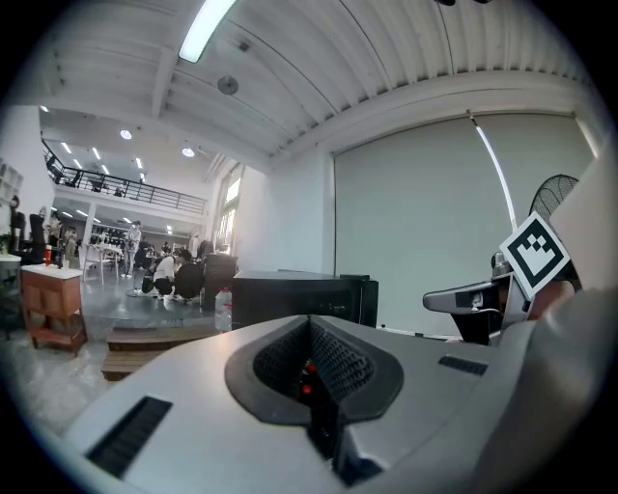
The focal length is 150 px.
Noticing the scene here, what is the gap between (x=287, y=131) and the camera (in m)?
1.947

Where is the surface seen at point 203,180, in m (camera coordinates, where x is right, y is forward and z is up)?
(-4.709, 5.387, 2.884)

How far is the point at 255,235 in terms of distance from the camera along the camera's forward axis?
2.660m

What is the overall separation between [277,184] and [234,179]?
3669mm

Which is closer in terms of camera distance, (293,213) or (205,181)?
(293,213)

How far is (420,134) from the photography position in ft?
3.965

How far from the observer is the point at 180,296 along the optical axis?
2115 mm

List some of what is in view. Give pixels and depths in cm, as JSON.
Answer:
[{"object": "fridge", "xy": [290, 294], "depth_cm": 40.7}]

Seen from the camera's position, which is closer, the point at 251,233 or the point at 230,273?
the point at 230,273

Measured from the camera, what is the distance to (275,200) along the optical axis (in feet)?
7.785

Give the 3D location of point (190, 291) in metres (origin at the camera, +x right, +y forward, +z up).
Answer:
(-1.802, 1.821, -0.711)

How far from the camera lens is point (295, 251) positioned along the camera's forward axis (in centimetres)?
191.2

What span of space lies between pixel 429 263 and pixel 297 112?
2417mm

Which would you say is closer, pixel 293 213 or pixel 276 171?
pixel 293 213

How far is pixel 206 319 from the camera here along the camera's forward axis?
170.8 cm

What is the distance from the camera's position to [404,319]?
1210mm

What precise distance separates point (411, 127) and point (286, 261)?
2396 mm

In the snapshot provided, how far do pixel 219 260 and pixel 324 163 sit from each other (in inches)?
87.41
